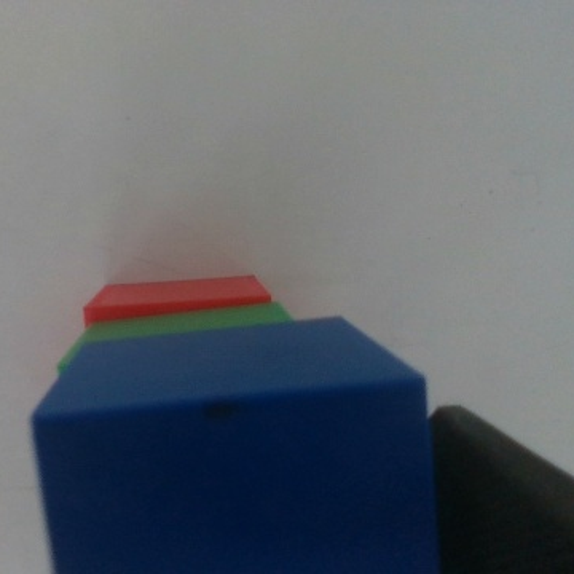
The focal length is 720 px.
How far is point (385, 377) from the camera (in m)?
0.11
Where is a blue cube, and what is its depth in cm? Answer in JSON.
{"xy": [236, 452], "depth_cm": 10.6}
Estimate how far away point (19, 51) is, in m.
0.22
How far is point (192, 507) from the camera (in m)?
0.11
